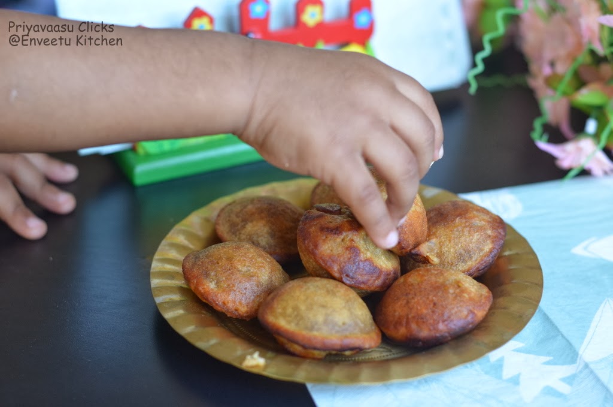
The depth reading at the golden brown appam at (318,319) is 14.8 inches.
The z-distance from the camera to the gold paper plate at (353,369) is 14.5 inches.
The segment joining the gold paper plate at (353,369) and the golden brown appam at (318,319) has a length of 0.9 inches.
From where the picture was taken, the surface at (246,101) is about 15.6 inches away.
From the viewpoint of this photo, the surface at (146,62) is 15.5 inches away.
